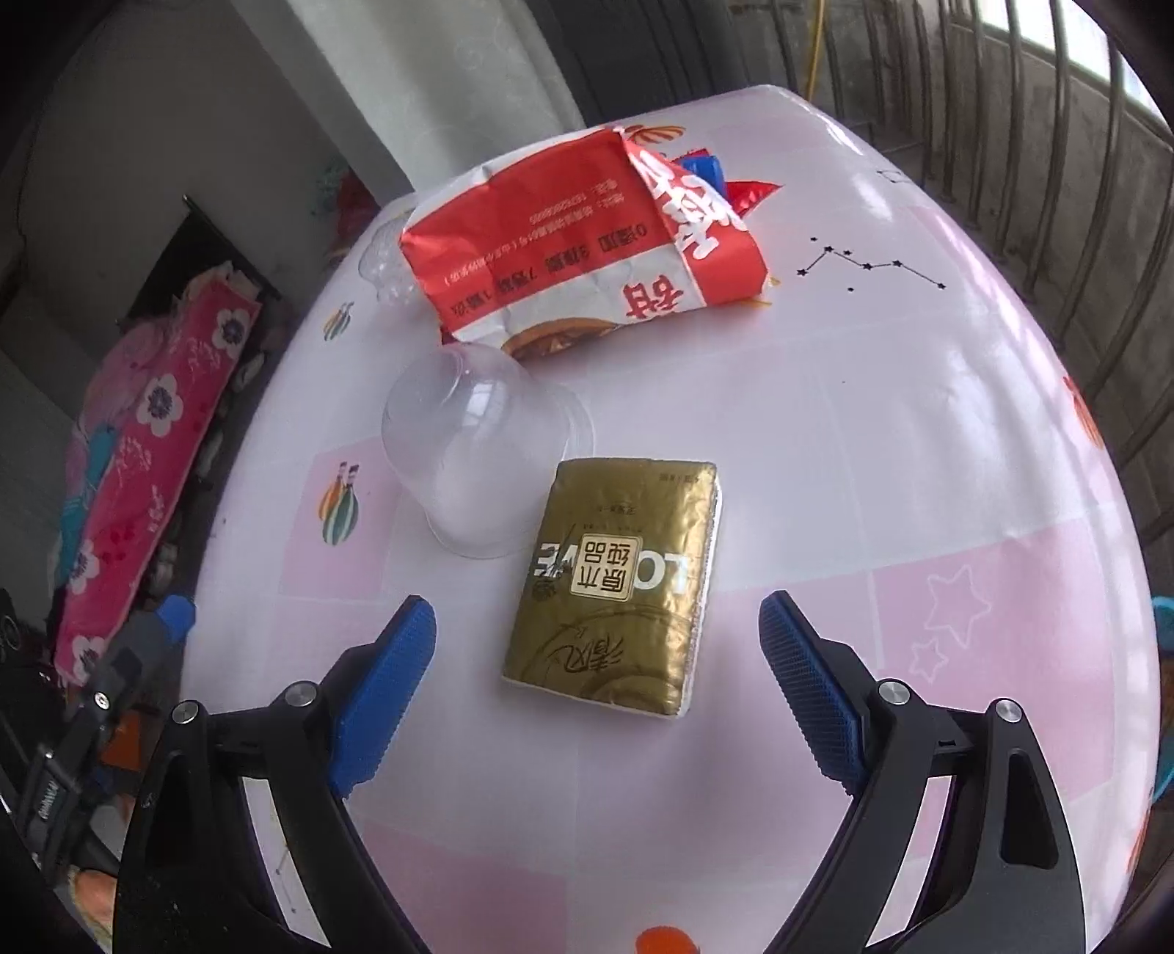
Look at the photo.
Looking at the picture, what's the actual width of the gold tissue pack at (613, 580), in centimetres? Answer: 5.3 centimetres
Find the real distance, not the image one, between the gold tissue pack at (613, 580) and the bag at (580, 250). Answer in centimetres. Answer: 12.4 centimetres
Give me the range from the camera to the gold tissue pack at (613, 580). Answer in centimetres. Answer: 12.2 centimetres
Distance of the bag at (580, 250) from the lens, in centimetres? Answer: 16.0 centimetres
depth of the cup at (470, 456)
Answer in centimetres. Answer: 14.9 centimetres
